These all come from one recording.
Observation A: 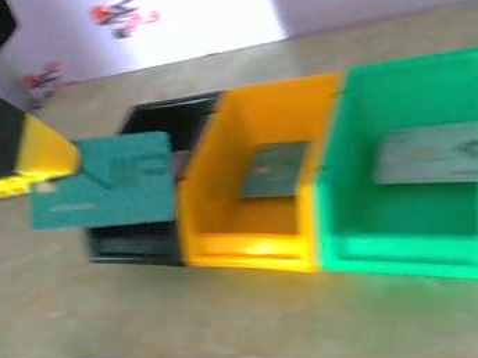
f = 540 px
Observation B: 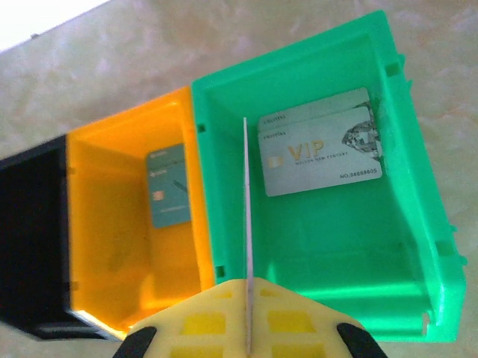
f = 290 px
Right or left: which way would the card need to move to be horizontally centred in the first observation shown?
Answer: right
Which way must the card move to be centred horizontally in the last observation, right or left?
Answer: left
